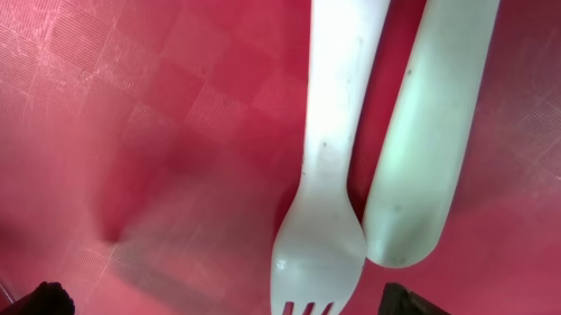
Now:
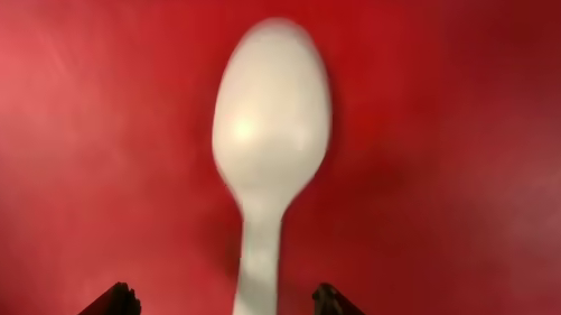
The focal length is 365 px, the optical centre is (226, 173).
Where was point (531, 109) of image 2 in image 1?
out of view
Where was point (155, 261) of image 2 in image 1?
[183, 36]
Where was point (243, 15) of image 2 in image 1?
out of view
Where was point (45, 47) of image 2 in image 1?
out of view
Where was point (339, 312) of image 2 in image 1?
on the gripper
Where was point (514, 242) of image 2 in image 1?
out of view
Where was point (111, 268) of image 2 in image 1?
[112, 46]
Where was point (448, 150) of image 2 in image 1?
out of view
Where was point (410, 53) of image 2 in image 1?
out of view
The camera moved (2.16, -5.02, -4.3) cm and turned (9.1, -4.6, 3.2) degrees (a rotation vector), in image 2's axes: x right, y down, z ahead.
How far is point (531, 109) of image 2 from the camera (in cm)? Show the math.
Same point in image 1: out of view, so can't triangulate
Estimated depth ≈ 11.0 cm
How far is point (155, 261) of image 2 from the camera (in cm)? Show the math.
Same point in image 1: (183, 36)
Lens distortion: small
With the camera's turn undone = (183, 36) rotated by (-9.1, 4.6, -3.2) degrees = (208, 101)
Disparity in y = 101 − 261 = -160 px
Pixels from centre = 101 − 173 = -72 px
Depth = (focal length × move down − pixels from centre × move ahead) / disparity = (365 × (-5.02) − (-72) × (-4.3)) / (-160) = (-1832.3 − 309.6) / (-160) = -2141.9 / (-160) = 13.4 cm
